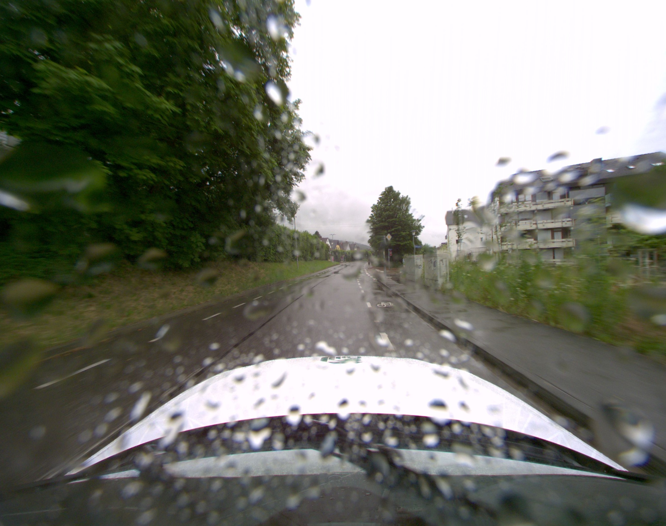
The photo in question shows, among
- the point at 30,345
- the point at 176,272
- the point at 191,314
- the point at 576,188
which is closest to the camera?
the point at 30,345

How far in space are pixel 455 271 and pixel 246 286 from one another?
10900 mm

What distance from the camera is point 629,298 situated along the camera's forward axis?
4.20m

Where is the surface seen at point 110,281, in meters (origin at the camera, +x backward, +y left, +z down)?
(-8.33, 7.60, 0.66)

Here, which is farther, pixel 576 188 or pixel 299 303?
pixel 576 188

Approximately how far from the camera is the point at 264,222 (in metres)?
20.5

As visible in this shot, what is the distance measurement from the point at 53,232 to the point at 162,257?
464cm

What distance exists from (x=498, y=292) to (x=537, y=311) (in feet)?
4.61

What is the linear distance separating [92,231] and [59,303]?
2.95 meters

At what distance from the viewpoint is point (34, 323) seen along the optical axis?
5.38 m

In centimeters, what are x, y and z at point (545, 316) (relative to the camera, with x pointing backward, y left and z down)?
(-547, -457, 119)

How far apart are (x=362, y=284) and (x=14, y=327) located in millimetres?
13327

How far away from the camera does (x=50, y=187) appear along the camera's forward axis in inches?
246

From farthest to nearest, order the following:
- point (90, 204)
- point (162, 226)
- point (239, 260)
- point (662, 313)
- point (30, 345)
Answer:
point (239, 260) → point (162, 226) → point (90, 204) → point (30, 345) → point (662, 313)

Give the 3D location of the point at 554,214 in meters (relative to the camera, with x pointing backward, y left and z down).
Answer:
(-34.98, -30.46, -6.54)

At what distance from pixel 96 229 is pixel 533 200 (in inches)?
1823

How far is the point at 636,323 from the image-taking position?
12.4 ft

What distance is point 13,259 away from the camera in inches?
223

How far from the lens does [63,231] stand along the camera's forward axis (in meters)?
7.22

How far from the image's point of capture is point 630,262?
17.0 ft

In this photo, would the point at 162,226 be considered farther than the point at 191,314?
Yes

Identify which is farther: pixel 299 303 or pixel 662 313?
pixel 299 303

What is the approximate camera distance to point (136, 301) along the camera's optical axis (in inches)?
314
